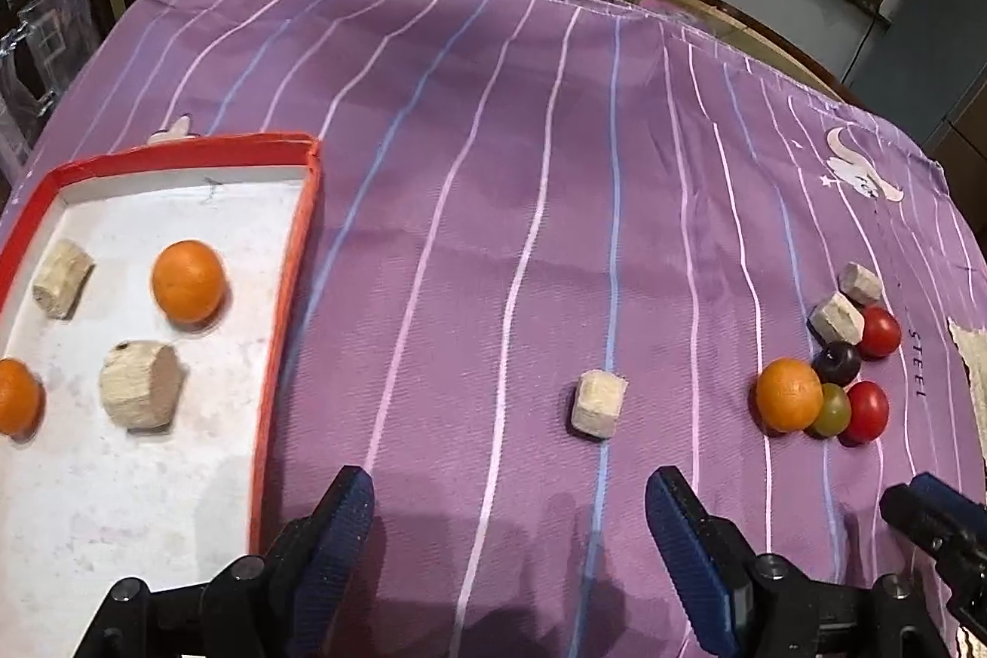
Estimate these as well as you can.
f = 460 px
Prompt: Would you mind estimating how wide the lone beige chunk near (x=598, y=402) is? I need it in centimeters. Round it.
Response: I'd say 2 cm.

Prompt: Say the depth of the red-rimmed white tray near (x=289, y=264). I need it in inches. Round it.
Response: 6 in.

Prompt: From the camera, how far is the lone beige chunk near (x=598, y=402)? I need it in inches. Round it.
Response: Estimated at 7 in.

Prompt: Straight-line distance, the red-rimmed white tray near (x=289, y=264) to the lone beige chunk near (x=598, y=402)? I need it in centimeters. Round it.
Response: 13 cm or so.

